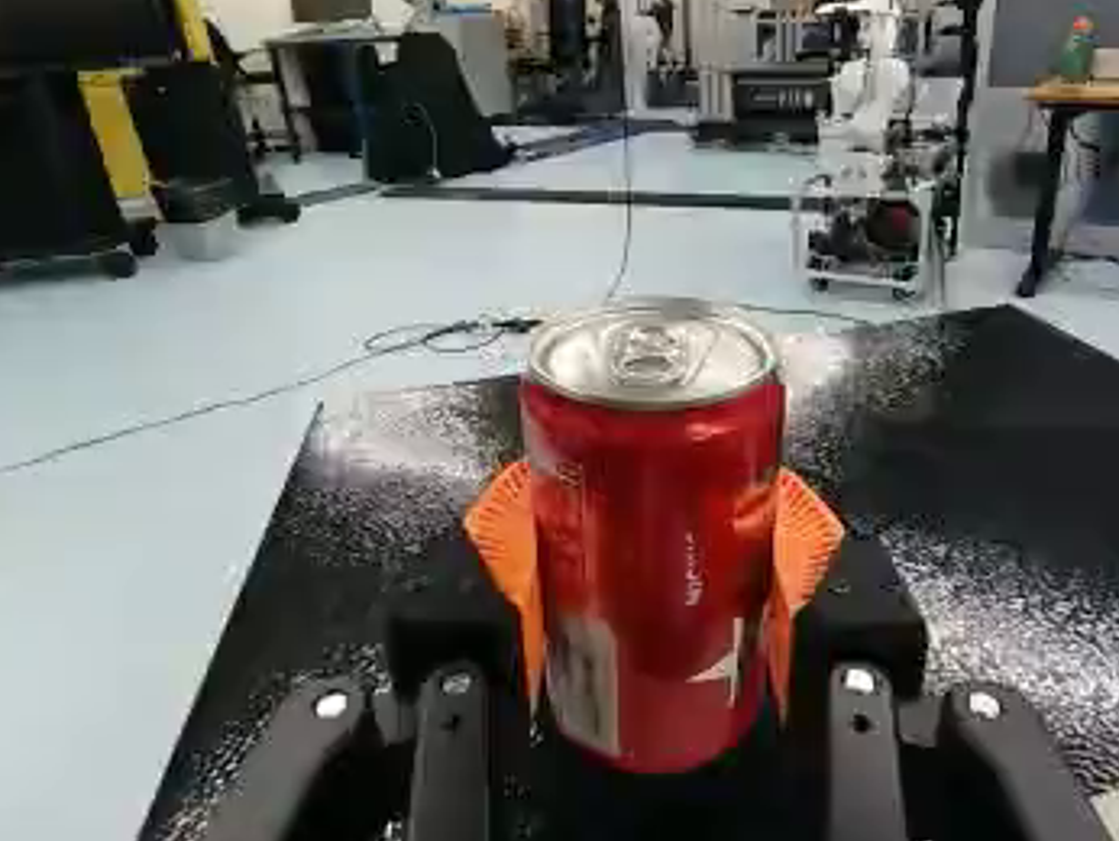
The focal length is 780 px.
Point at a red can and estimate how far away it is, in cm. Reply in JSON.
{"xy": [680, 512], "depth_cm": 16.3}
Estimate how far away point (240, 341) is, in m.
2.787
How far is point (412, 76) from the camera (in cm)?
523.3
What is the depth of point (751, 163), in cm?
555.9
